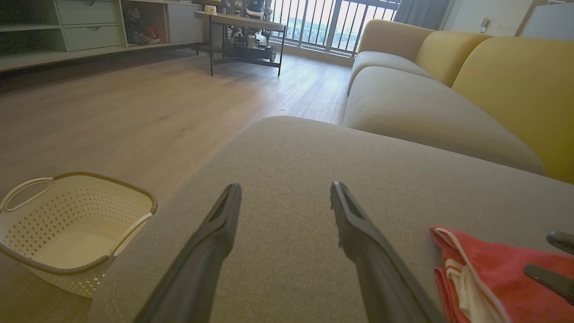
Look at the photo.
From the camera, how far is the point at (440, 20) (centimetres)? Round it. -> It's roughly 268 centimetres from the lens.
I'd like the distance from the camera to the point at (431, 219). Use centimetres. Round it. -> 27 centimetres, roughly.
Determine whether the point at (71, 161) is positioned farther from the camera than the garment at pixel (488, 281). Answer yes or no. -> Yes.
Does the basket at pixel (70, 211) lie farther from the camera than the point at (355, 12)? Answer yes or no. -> No.
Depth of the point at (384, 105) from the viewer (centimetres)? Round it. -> 75 centimetres from the camera.
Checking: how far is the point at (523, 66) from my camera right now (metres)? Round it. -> Depth: 0.84 metres.
